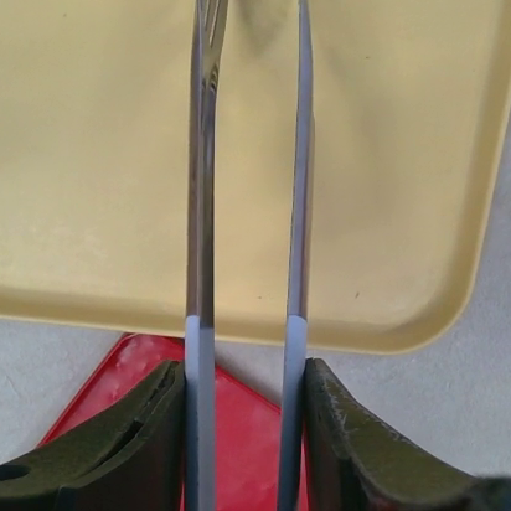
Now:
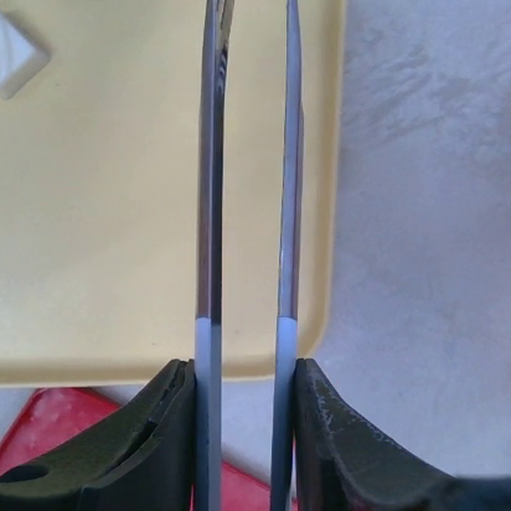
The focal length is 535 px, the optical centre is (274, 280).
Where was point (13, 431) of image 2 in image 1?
[96, 375]
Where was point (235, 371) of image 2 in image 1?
[344, 340]
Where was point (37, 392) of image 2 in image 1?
[126, 337]
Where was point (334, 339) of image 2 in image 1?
[471, 316]
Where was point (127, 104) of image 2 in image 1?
[260, 5]
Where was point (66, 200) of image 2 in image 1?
[178, 117]
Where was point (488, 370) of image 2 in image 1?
out of view
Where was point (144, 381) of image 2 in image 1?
[245, 339]
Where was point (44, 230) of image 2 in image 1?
[149, 151]
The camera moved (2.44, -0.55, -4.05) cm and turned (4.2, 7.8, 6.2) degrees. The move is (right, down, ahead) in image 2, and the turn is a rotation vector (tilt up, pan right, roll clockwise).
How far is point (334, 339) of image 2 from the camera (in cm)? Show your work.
Same point in image 1: (471, 316)
Lens distortion: small
With the camera's turn undone = (471, 316) rotated by (-4.2, -7.8, -6.2) degrees = (397, 336)
Shift in x = 397 − 334 = 63 px
Pixels from centre = 397 − 274 = 123 px
Depth = (focal length × move right − pixels from centre × move ahead) ÷ shift = (535 × 2.44 − 123 × (-4.05)) ÷ 63 = (1305.4 − (-498.15)) ÷ 63 = 1803.55 ÷ 63 = 28.6 cm
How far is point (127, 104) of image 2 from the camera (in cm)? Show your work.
Same point in image 1: (260, 5)
Lens distortion: small
With the camera's turn undone = (260, 5) rotated by (-4.2, -7.8, -6.2) degrees = (161, 56)
Shift in y = 56 − 104 = -48 px
Pixels from centre = 56 − 280 = -224 px
Depth = (focal length × move down − pixels from centre × move ahead) ÷ shift = (535 × (-0.55) − (-224) × (-4.05)) ÷ (-48) = (-294.25 − 907.2) ÷ (-48) = -1201.45 ÷ (-48) = 25.0 cm
